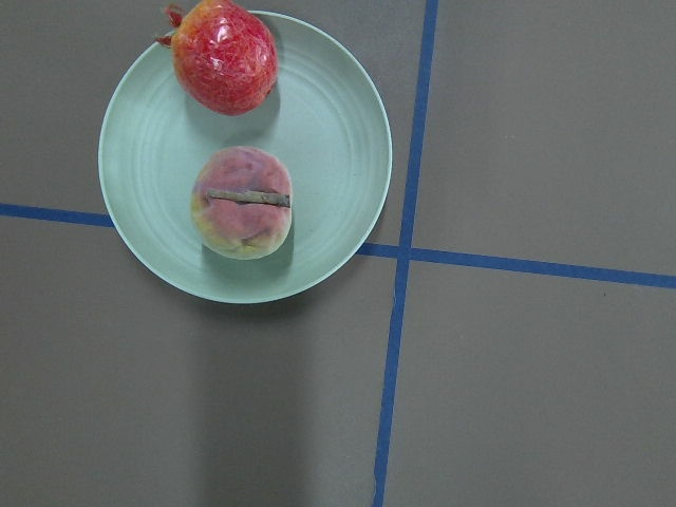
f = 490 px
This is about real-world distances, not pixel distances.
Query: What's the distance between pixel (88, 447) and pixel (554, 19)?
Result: 529 mm.
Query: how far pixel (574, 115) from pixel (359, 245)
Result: 212 mm.
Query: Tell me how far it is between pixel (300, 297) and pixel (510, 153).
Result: 212 mm.
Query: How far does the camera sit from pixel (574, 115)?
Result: 406 mm.
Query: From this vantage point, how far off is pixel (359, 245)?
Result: 376 mm.
